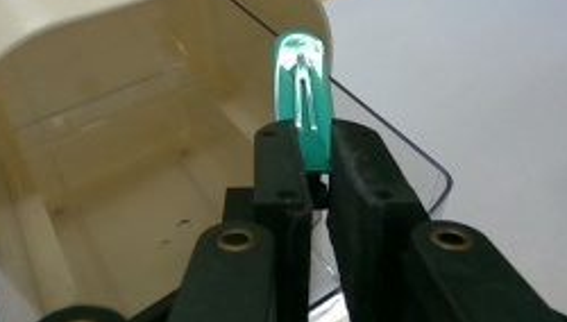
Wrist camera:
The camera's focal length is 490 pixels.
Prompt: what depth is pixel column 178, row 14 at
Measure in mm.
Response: approximately 273 mm

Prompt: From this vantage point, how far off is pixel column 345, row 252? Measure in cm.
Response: approximately 8.8 cm

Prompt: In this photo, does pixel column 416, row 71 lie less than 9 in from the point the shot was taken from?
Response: nope

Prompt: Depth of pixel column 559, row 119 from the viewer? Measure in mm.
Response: approximately 399 mm

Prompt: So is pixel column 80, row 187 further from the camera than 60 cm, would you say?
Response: nope

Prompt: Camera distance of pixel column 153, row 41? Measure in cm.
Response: approximately 29.4 cm

